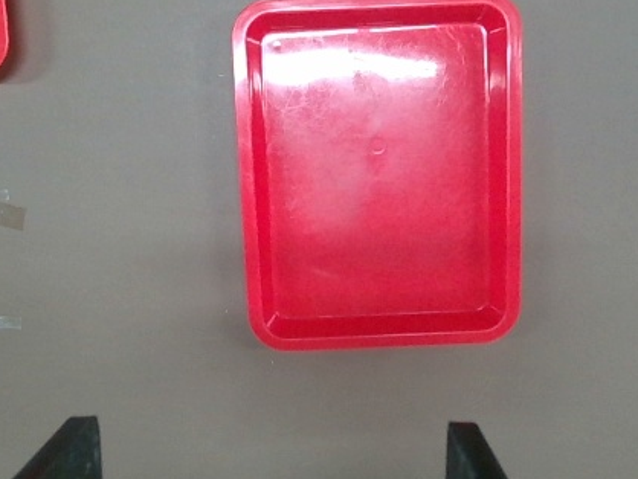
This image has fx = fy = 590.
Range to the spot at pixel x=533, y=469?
638 mm.

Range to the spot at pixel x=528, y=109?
570 mm.

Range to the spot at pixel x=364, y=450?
636 mm.

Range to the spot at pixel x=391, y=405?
626 mm.

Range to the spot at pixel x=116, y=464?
640 mm.

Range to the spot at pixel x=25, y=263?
601 mm.

